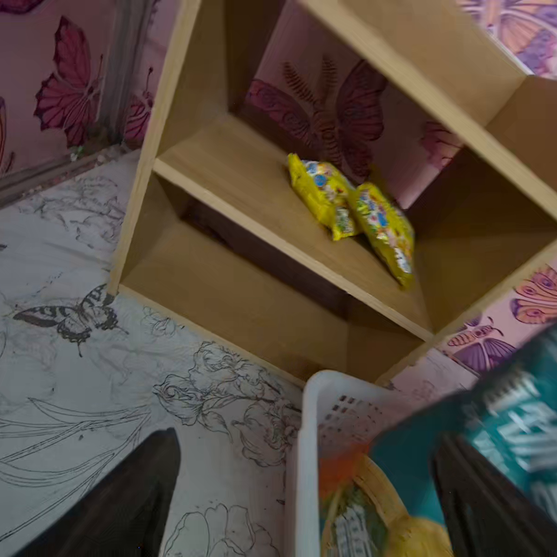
Is the larger yellow bag near (320, 184) positioned more than 4 centimetres off the gripper's forward line of sight?
(a) No
(b) Yes
a
Please state how far the larger yellow bag near (320, 184) has to travel left/right, up/down and forward/back, in directions relative to the camera, to get to the white perforated basket near (348, 409).
(a) 2.8 centimetres to the left / 21.9 centimetres up / 0.9 centimetres back
(b) 2.8 centimetres to the right / 21.9 centimetres down / 0.9 centimetres back
(c) 2.8 centimetres to the right / 21.9 centimetres up / 0.9 centimetres back
(d) 2.8 centimetres to the left / 21.9 centimetres down / 0.9 centimetres back
b
